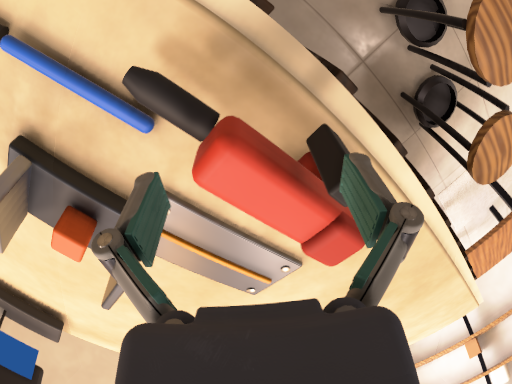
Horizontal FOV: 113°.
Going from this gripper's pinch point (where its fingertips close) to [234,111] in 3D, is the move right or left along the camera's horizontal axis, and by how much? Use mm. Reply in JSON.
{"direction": "left", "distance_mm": 20}

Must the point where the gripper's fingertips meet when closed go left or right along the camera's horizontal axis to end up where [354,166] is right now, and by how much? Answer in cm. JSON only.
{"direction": "right", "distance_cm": 4.9}

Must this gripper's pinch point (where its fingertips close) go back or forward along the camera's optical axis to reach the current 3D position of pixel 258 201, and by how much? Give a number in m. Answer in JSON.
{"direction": "forward", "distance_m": 0.052}

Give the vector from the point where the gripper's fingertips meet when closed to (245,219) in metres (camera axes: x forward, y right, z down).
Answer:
(0.220, -0.013, 0.045)

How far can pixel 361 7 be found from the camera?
0.936m

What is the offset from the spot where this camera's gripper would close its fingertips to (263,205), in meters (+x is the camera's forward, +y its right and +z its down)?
(0.055, 0.007, 0.017)

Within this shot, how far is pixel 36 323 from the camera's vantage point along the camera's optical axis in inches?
22.27

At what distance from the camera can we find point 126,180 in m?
0.303

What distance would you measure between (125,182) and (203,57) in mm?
186

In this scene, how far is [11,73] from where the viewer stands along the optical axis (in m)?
0.189

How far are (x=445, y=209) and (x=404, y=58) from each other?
4.732ft

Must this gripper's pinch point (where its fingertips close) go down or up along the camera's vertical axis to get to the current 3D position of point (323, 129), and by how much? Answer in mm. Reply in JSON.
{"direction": "up", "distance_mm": 39}

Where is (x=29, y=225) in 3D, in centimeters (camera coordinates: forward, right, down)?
(35.1, -42.3, 6.3)

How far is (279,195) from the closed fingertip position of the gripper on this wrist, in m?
0.054

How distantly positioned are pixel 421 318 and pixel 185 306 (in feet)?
2.797

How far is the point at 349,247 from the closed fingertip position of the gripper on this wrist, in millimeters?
129

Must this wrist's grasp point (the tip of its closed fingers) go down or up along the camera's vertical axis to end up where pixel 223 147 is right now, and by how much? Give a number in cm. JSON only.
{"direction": "up", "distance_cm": 2.2}

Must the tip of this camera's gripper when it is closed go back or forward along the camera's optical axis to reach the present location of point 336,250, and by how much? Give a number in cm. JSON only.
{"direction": "forward", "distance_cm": 8.1}

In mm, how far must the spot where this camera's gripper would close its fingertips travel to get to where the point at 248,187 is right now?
44

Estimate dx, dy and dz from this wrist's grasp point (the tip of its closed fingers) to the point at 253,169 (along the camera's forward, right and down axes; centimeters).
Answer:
(3.5, 0.0, -0.8)
